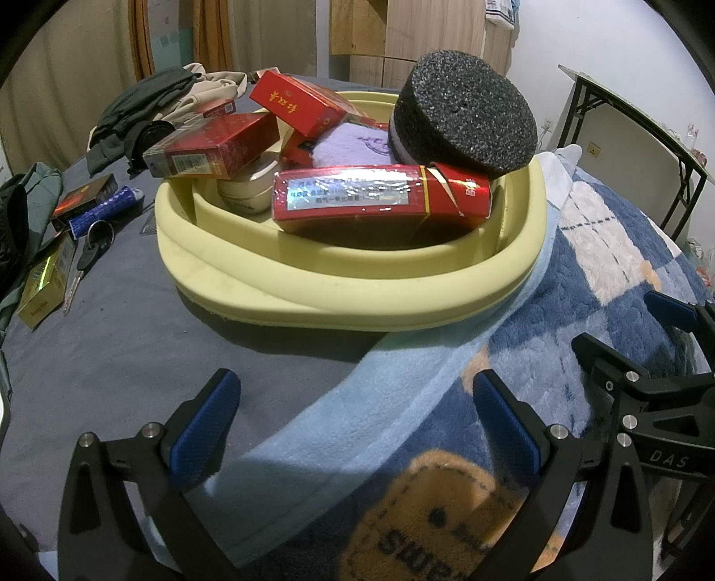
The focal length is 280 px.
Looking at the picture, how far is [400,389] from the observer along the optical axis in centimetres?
9.4

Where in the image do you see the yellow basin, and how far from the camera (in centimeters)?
(339,294), 8.6 centimeters

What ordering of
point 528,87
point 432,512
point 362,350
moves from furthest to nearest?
point 528,87, point 362,350, point 432,512

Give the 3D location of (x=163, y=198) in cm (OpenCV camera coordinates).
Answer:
(-10.3, -5.0, 11.6)

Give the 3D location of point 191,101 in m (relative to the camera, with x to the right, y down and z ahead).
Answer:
(-0.247, -0.289, 0.289)

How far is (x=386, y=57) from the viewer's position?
4.343 feet

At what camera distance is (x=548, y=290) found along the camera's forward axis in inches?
5.25

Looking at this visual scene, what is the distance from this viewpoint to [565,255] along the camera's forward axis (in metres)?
0.153

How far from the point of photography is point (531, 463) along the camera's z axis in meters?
0.055

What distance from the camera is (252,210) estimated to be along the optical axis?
0.145 m

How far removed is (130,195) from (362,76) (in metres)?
2.033

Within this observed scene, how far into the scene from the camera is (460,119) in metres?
0.087

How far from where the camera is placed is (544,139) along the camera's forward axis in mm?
1288

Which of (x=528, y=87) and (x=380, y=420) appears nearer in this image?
(x=380, y=420)

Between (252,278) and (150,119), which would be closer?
(252,278)

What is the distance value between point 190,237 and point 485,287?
11.8 centimetres

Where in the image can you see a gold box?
[43,291]

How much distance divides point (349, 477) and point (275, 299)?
0.066m

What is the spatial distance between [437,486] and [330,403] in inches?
2.09
